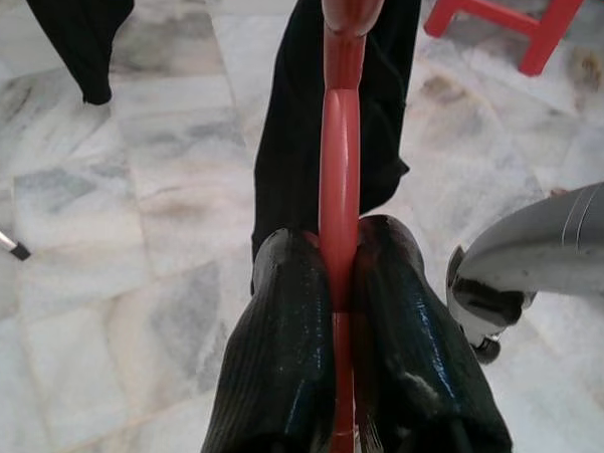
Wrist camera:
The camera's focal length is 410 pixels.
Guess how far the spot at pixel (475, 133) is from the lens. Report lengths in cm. 100.0 centimeters
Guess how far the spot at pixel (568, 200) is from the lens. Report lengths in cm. 31.6 centimeters
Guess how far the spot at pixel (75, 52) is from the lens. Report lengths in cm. 82.9 centimeters
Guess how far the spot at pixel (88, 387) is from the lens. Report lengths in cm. 74.4 centimeters
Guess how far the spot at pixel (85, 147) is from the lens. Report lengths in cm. 94.0 centimeters
